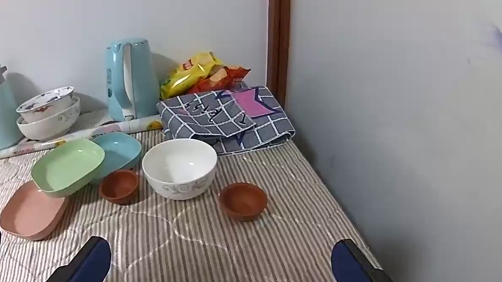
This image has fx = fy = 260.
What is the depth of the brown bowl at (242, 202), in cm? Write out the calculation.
True size ≈ 7.2 cm
Edge pixels: (219, 202), (267, 202)
Apparent size = 267 - 219 = 48 px
Distance = focal length × true size / apparent size = 260 × 7.2 / 48 = 39.0 cm
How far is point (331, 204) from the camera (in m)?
0.408
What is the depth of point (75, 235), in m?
0.355
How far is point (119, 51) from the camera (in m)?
0.489
